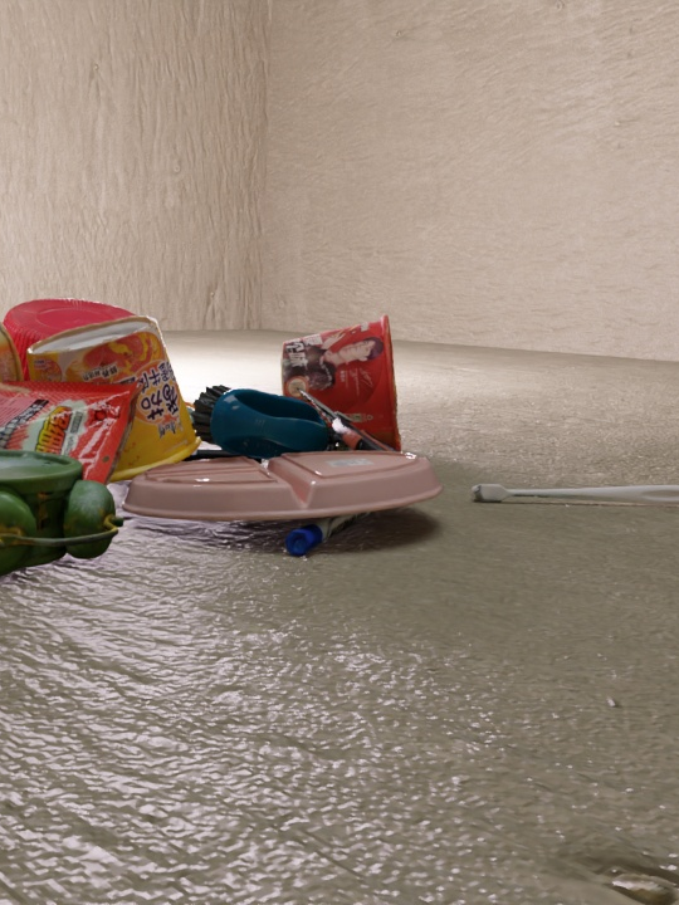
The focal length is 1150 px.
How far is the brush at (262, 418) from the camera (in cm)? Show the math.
Opposite edges: (191, 413), (333, 438)
Actual size across the view ≈ 11.8 cm
Apparent size = √((333 - 191)² + (438 - 413)²) = 144 px
Depth = focal length · actual size / apparent size = 1150 · 11.8 / 144 = 94.2 cm
